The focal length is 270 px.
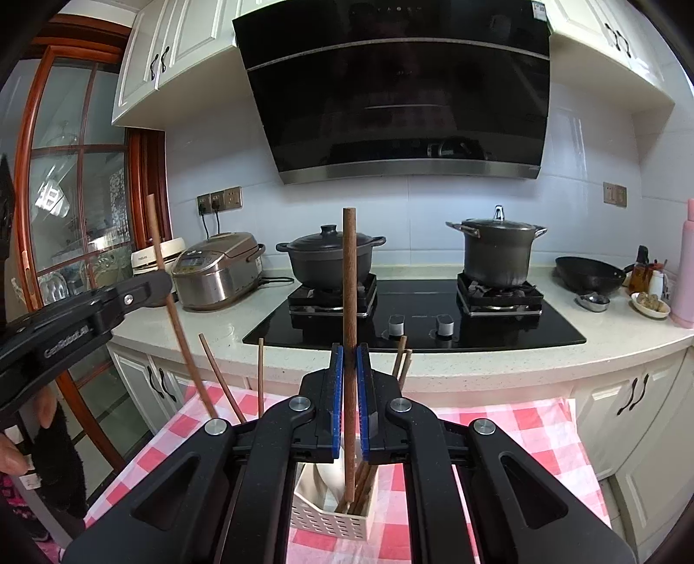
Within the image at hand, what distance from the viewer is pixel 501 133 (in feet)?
2.048

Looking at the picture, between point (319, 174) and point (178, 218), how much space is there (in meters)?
0.821

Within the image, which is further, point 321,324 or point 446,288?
point 446,288

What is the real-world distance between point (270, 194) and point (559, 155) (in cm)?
119.1

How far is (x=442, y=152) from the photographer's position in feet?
2.377

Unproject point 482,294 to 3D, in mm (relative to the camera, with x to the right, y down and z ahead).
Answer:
(331, 20, 604)

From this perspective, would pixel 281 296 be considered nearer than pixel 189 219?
Yes

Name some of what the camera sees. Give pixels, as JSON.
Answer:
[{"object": "red-and-white checked cloth", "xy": [512, 430]}]

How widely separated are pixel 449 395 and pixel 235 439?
46.5 cm

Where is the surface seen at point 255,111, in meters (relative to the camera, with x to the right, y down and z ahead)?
(-0.390, -0.731, 0.896)

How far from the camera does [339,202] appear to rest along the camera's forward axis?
3.168ft

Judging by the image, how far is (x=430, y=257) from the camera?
37.89 inches

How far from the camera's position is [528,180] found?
30.73 inches

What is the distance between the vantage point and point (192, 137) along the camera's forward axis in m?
0.981

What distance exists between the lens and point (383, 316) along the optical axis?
65.8 centimetres

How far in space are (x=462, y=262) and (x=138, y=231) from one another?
1509mm

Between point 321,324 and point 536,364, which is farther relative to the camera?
point 321,324

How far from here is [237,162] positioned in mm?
985
